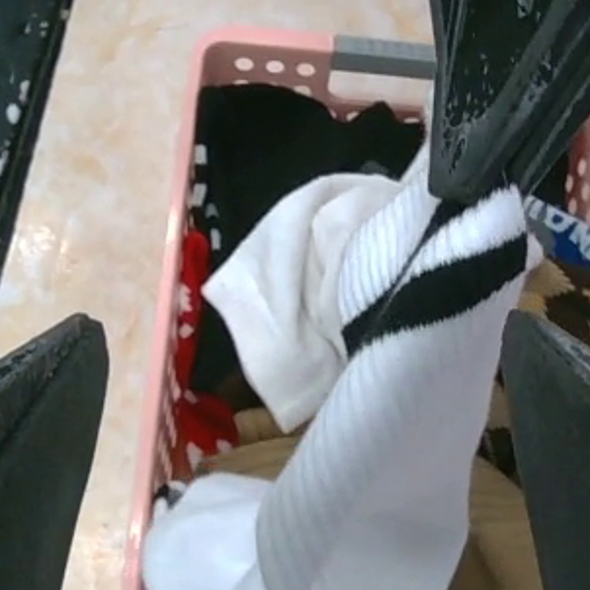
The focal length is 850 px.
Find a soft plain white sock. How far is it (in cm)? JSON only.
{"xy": [272, 290], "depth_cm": 32.4}
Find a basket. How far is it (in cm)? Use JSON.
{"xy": [346, 71], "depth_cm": 40.3}
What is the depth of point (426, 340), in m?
0.16
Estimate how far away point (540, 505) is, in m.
0.13
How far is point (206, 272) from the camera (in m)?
0.35
